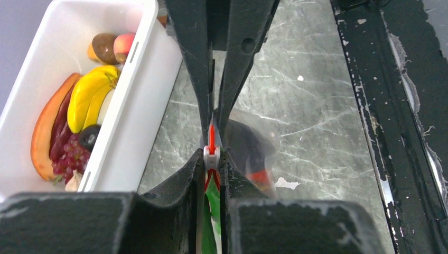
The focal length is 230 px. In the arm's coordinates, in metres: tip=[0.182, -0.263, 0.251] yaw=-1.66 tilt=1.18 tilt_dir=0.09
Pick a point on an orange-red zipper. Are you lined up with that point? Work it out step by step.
Orange-red zipper: at (212, 135)
Spot straight below the gripper: (282, 175)
Offset right in the picture ≈ 0.002 m
Offset up in the picture ≈ 0.011 m
Picture right, in the arm's axes = (cos(yaw), sin(yaw)) = (cos(-1.66), sin(-1.66)) = (-0.089, -0.996)
Picture up, in the arm's axes = (-sin(yaw), cos(yaw)) = (0.996, -0.089)
Move = offset right × picture right + offset up × picture up = 0.002 × (-0.089, -0.996) + 0.011 × (0.996, -0.089) = (0.011, -0.003) m
Target = tip + move = (0.182, -0.263) + (0.011, -0.003) = (0.193, -0.266) m
Distance to move = √(0.011² + (-0.003)²) = 0.011 m
Lined up (within 0.02 m)? 0.011 < 0.02, so yes
